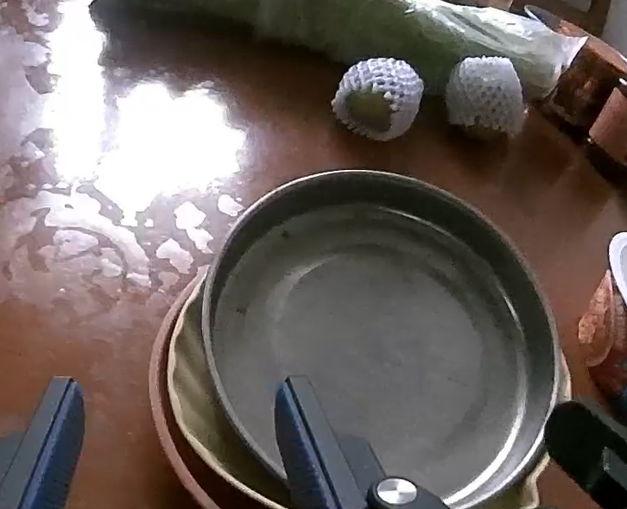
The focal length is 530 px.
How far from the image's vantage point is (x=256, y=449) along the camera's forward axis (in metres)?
0.14

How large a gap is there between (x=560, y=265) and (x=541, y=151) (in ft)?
0.51

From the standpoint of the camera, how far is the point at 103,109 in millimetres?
290

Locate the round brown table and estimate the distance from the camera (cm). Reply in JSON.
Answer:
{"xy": [15, 341], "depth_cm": 17.8}

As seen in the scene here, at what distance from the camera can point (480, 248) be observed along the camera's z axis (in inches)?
8.70

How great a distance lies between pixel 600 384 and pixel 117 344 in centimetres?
26.3

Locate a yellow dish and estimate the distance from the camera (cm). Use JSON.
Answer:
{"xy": [189, 384], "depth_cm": 15.7}

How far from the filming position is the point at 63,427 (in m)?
0.09

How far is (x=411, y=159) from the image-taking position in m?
0.36

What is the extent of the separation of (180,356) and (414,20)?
324 mm

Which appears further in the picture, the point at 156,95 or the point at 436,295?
the point at 156,95

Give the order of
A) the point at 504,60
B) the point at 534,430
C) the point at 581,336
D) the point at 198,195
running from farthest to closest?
the point at 504,60
the point at 581,336
the point at 198,195
the point at 534,430

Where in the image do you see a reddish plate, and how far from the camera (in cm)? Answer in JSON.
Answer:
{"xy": [180, 461], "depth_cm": 14.4}

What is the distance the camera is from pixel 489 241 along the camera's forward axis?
218 millimetres

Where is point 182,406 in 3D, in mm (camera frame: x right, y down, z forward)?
(-38, 46, 152)

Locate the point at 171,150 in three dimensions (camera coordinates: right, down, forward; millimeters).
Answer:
(-77, -58, 283)

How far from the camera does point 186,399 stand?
0.505 ft

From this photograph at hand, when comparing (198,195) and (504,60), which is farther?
(504,60)

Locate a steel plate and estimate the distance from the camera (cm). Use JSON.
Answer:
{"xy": [379, 332], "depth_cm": 20.2}

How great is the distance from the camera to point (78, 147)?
0.26m

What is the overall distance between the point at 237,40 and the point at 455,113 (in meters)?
0.18
